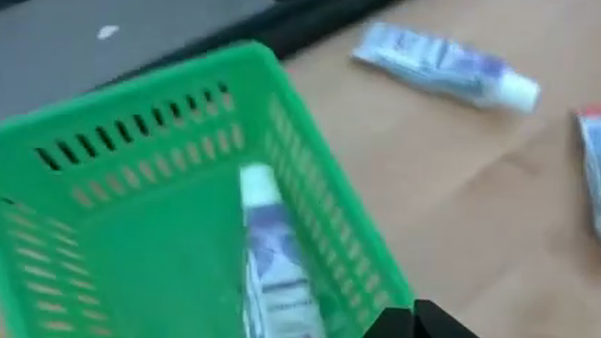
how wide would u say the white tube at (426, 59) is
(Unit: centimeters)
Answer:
2.7 centimeters, roughly.
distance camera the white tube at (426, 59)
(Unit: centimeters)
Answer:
24.3 centimeters.
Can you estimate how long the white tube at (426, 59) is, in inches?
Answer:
I make the white tube at (426, 59) about 3.9 inches.
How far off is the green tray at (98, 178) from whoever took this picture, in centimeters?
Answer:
18.5 centimeters.
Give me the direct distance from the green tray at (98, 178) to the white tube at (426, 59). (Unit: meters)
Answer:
It's about 0.170 meters.
